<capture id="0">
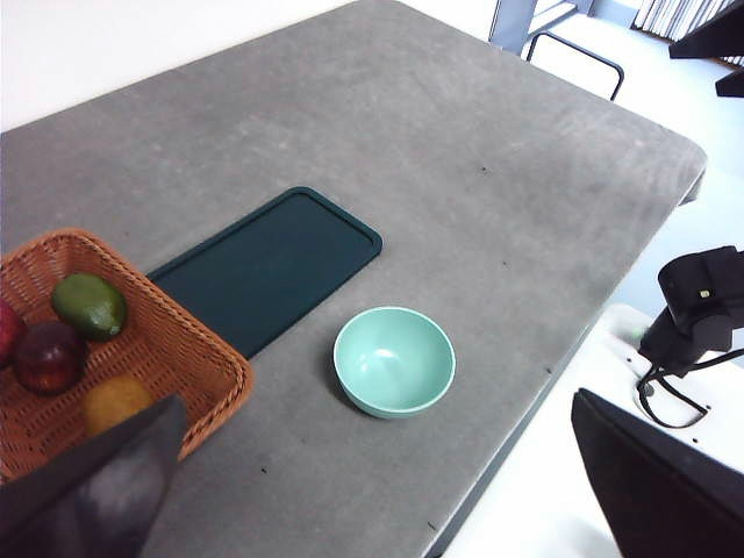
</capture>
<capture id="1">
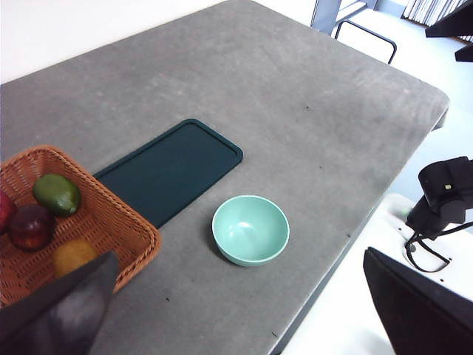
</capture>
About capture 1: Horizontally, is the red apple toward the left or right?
left
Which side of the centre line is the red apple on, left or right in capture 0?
left
